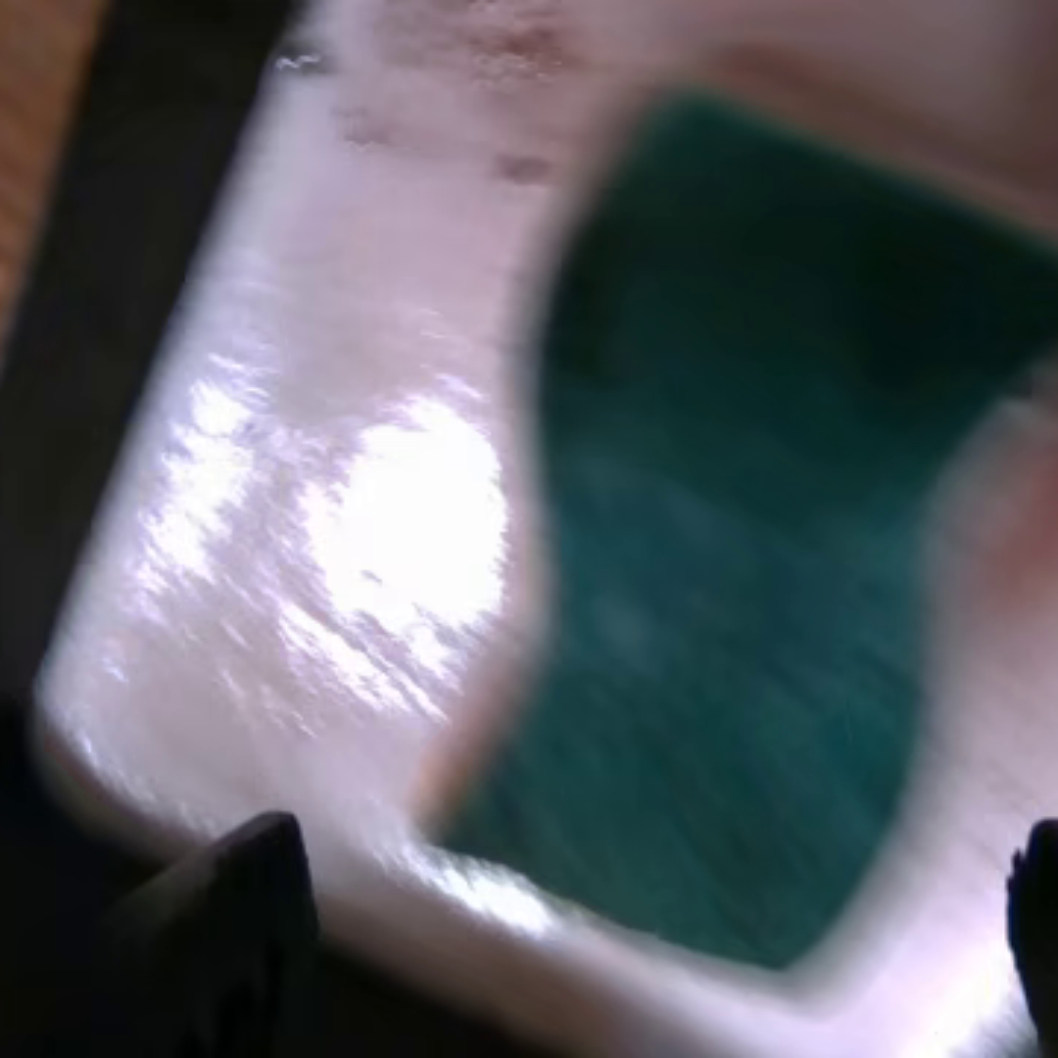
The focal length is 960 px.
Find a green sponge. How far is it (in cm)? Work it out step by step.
Pixel: (762, 589)
Edge pixels: (569, 899), (893, 174)
Apparent size = sqrt((893 - 569)^2 + (899 - 174)^2) = 794 px
Actual size: about 12.9 cm
Depth = focal length * actual size / apparent size = 960 * 12.9 / 794 = 15.6 cm
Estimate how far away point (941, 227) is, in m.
0.133
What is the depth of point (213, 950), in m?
0.076
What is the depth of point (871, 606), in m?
0.150
